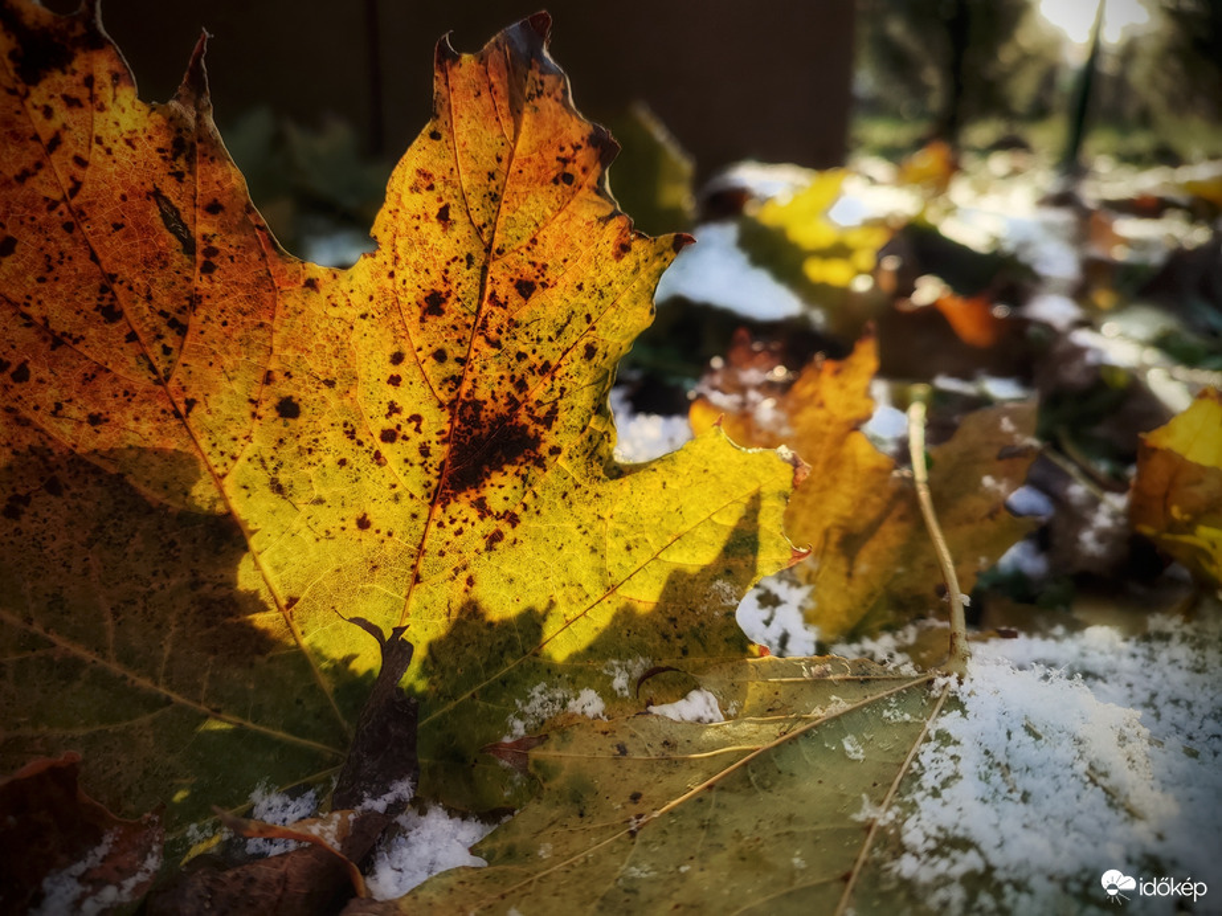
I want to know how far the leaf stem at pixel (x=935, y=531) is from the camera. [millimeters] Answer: 201 mm
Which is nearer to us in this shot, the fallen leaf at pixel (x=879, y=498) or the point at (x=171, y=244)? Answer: the point at (x=171, y=244)
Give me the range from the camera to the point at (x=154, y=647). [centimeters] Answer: 15.5 cm
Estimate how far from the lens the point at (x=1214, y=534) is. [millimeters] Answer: 195 mm
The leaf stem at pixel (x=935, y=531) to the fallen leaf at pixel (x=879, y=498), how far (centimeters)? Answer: 1.4 cm
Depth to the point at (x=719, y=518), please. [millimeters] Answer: 167 mm
